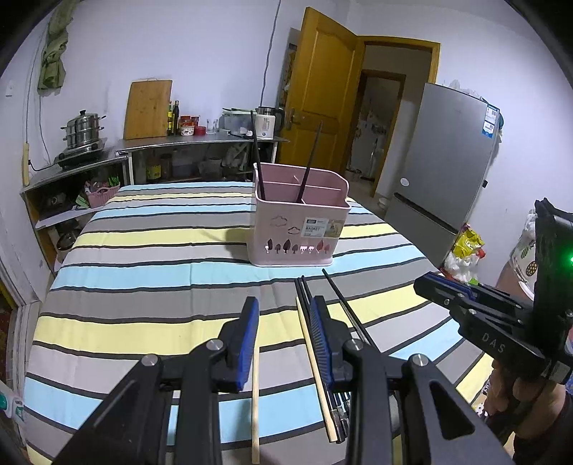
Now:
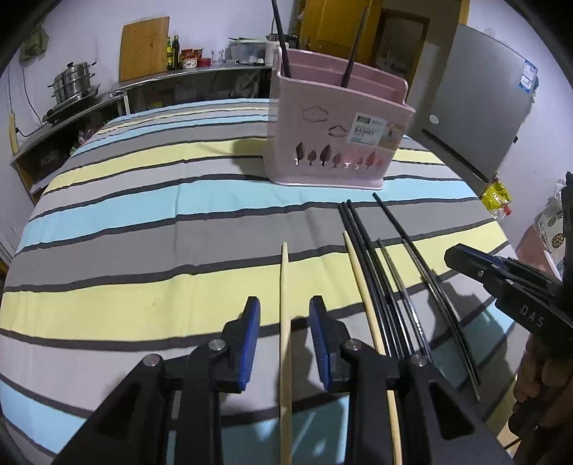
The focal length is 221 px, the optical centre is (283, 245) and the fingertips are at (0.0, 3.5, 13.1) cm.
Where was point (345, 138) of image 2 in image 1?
[300, 234]
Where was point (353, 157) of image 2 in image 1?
[306, 246]
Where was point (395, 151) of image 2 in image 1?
[338, 236]
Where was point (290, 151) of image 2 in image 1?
[263, 245]
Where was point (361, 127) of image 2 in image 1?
[310, 226]
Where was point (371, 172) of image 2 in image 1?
[322, 254]
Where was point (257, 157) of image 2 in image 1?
[242, 244]
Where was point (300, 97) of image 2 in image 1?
[268, 212]
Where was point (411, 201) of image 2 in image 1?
[353, 272]
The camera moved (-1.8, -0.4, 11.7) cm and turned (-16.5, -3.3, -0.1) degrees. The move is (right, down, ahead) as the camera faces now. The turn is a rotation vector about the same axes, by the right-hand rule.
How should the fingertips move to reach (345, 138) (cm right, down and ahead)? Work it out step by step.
In image 1: (300, 234)
Lens distortion: too large to triangulate
Estimated depth ≈ 19.3 cm
Right of the camera ≈ 6.1 cm
Down from the camera ≈ -10.5 cm
Offset = (right, down, depth) − fingertips = (6.1, -10.5, 19.3) − (0.0, 3.5, 13.1) = (6.1, -14.0, 6.2) cm
Would closing now pinch that exact spot? no
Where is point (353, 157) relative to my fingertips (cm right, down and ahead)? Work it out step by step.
In image 1: (306, 246)
Lens distortion: too large to triangulate
Estimated depth ≈ 21.2 cm
Right of the camera ≈ 7.4 cm
Down from the camera ≈ -9.3 cm
Offset = (right, down, depth) − fingertips = (7.4, -9.3, 21.2) − (0.0, 3.5, 13.1) = (7.4, -12.8, 8.1) cm
Would closing now pinch that exact spot? no
